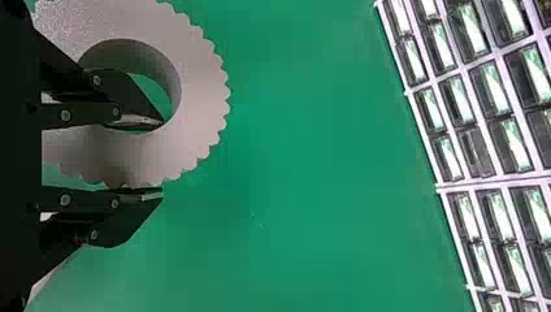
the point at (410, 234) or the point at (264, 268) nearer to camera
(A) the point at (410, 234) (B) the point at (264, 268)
B
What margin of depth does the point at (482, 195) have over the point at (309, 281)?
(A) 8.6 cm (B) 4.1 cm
A
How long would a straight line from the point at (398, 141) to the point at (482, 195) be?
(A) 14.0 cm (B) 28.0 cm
A
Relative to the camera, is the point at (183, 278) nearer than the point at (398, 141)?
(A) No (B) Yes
B
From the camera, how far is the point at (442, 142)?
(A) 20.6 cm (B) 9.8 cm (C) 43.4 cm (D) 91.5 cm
C
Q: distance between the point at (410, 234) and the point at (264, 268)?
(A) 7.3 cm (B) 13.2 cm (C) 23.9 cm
C
